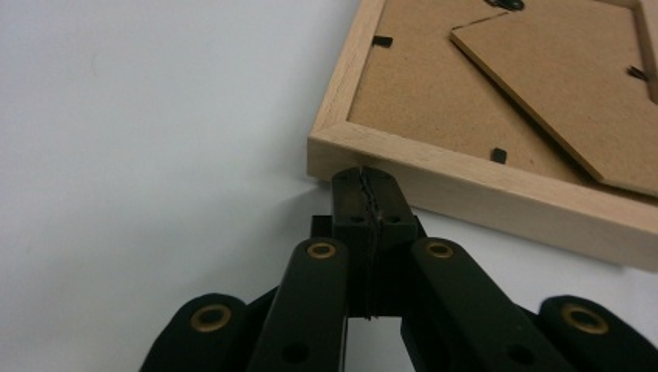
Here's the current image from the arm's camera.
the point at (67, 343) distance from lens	10 centimetres
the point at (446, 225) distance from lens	11 centimetres
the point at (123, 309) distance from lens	10 centimetres
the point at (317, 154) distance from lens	10 centimetres
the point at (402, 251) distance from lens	7 centimetres
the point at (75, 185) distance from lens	12 centimetres
